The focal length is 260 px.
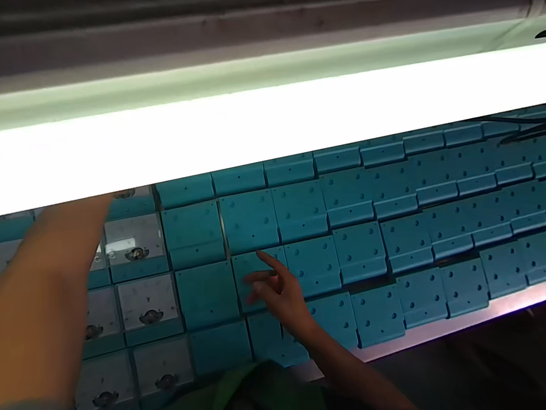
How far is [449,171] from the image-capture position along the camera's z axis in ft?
1.90

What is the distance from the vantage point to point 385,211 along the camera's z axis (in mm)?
545

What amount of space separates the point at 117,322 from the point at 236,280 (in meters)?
0.22

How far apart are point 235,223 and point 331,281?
22.2cm

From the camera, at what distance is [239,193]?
51.4 centimetres

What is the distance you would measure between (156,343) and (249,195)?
0.31 meters

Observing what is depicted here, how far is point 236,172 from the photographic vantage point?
1.679 feet

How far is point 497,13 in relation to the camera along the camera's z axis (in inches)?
4.06

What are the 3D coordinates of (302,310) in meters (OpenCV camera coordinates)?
(0.048, 0.170, 0.424)

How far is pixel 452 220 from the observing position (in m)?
0.56

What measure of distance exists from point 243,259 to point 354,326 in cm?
25.4

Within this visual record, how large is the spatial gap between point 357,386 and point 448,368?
4.181 ft

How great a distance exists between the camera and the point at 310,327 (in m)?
0.42

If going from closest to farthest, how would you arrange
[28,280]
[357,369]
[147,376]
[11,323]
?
1. [11,323]
2. [28,280]
3. [357,369]
4. [147,376]

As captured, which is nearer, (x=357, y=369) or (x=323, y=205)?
(x=357, y=369)

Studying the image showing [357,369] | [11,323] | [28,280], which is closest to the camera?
[11,323]

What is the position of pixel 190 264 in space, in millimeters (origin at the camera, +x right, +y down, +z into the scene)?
(-151, 111, 483)

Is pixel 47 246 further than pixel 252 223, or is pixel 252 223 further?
pixel 252 223

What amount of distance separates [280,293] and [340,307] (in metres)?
0.17

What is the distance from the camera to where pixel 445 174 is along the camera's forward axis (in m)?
0.58

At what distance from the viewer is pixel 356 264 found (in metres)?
0.53

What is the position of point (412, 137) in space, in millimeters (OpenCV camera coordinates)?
(302, -145, 569)
